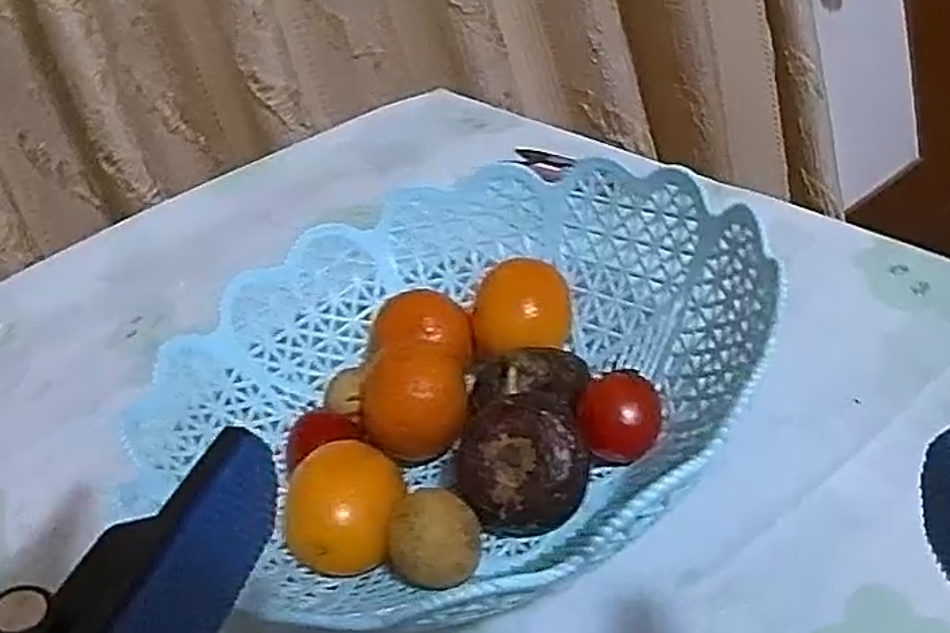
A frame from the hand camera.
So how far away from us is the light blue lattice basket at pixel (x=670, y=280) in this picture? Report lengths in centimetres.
The light blue lattice basket at pixel (x=670, y=280) sits about 29.3 cm away.
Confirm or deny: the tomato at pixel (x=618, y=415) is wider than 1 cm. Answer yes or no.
Yes
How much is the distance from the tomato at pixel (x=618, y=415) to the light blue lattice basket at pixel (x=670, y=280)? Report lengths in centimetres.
Somewhere around 6.5 cm.
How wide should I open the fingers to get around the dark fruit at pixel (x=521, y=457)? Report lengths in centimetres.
3.9 cm or so.
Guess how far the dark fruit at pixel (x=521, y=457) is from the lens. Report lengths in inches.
Close to 9.0 in.
